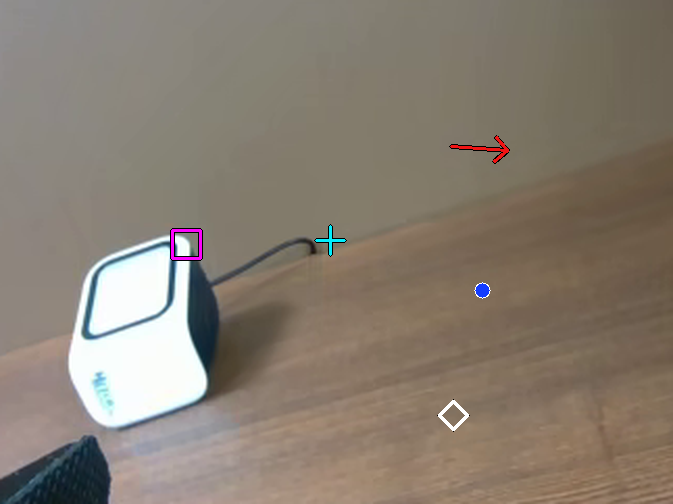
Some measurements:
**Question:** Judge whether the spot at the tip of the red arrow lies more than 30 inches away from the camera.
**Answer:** No

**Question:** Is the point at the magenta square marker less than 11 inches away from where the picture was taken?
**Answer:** No

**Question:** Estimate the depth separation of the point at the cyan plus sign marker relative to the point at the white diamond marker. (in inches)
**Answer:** 10.4 inches

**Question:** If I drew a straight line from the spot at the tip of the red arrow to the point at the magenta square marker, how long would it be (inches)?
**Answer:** 11.2 inches

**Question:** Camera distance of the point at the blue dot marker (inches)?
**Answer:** 19.0 inches

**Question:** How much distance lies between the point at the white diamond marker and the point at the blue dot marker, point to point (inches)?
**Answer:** 5.0 inches

